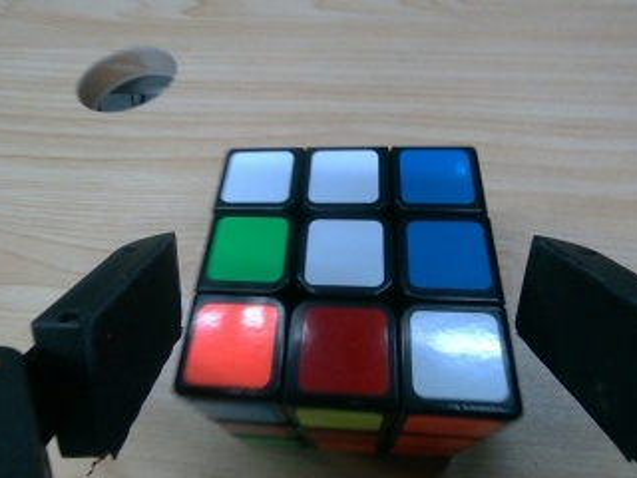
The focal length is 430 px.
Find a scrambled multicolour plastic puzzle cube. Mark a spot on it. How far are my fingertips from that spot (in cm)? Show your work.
Where the fingertips would meet: pixel (340, 264), depth ~ 11.2 cm
Scrambled multicolour plastic puzzle cube: pixel (345, 357), depth ~ 7.3 cm
Forward = object depth - fingertip depth = 7.3 - 11.2 = -3.9 cm
Right of the fingertips ~ -0.2 cm
Down from the fingertips ~ 1.4 cm
Straight-line distance = sqrt(forward**2 + right**2 + down**2) = sqrt((-3.9)**2 + (-0.2)**2 + 1.4**2) = 4.1 cm
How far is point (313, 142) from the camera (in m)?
0.177
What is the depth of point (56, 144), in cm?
19.2
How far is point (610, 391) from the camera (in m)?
0.071
